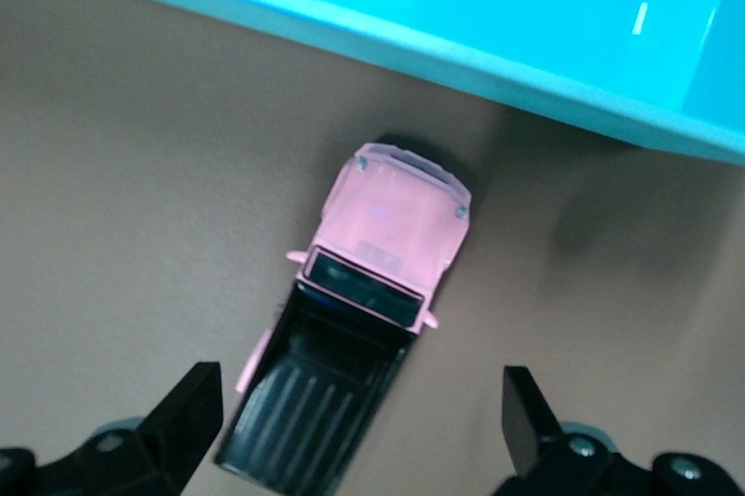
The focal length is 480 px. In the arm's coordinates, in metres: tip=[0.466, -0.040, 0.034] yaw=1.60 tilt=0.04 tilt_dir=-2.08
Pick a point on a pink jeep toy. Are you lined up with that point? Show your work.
Pink jeep toy: at (358, 329)
Spot straight below the gripper: (366, 375)
Gap right in the picture ≈ -0.001 m
Gap up in the picture ≈ 0.018 m
Picture right, in the arm's axes = (cos(yaw), sin(yaw)) = (cos(1.60), sin(1.60)) = (-0.029, 1.000)
Picture up, in the arm's axes = (-sin(yaw), cos(yaw)) = (-1.000, -0.029)
Move = gap right * picture right + gap up * picture up = -0.001 * (-0.029, 1.000) + 0.018 * (-1.000, -0.029) = (-0.018, -0.002) m
New position = tip + move = (0.466, -0.040) + (-0.018, -0.002) = (0.448, -0.042) m
Length of the move = sqrt((-0.018)^2 + (-0.002)^2) = 0.018 m
Lined up (within 0.02 m)? 0.018 < 0.02, so yes
